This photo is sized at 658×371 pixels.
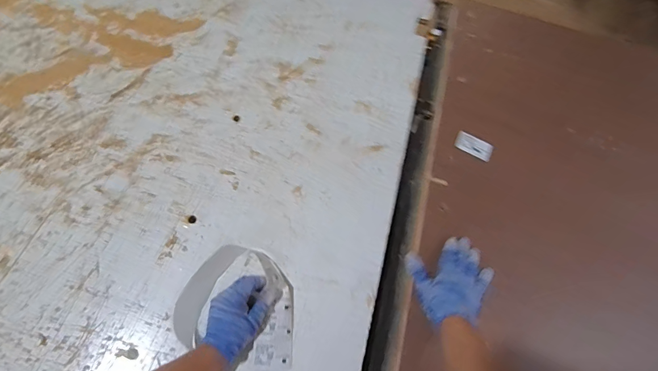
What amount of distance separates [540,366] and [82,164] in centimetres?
84.9

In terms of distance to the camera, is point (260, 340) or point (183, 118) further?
point (183, 118)

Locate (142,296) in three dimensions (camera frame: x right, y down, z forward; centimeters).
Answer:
(-29.6, 17.5, 57.6)

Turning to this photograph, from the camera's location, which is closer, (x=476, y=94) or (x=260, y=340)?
(x=260, y=340)

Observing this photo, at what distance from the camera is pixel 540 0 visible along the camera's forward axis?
207.3 cm

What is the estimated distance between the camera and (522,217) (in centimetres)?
78.5

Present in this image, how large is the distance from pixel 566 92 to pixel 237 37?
689 mm

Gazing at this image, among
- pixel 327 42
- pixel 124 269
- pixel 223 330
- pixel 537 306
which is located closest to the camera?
pixel 223 330

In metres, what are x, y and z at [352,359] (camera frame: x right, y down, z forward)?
(0.035, 0.268, 0.582)

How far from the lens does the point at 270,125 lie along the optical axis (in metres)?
0.73

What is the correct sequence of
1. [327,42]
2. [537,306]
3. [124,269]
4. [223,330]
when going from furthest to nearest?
1. [327,42]
2. [537,306]
3. [124,269]
4. [223,330]

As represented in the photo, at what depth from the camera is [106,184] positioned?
63.8 cm

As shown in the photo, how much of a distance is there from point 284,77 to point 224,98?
131 millimetres

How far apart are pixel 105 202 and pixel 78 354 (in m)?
0.24

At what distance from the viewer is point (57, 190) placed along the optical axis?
0.61 meters

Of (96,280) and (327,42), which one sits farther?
(327,42)

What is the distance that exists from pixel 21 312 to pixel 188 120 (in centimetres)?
40.9

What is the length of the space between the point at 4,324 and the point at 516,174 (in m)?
0.95

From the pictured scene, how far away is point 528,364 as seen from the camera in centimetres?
65.2

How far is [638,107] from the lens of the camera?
28.02 inches

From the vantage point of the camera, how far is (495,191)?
2.729 feet

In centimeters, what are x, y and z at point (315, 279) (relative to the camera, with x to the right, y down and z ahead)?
(-2.4, 15.5, 62.1)

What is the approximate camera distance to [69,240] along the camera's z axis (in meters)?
0.59
